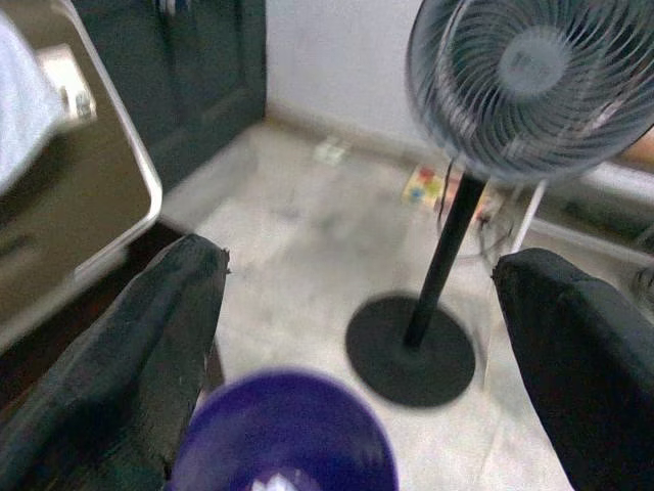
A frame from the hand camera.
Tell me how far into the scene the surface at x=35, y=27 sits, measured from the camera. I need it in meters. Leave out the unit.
0.32
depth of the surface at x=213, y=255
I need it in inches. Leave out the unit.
4
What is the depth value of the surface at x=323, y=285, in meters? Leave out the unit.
1.04
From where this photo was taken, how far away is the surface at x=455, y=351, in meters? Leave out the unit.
0.93
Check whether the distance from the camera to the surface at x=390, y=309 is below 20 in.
No
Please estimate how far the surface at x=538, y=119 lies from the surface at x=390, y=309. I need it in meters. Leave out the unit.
0.62
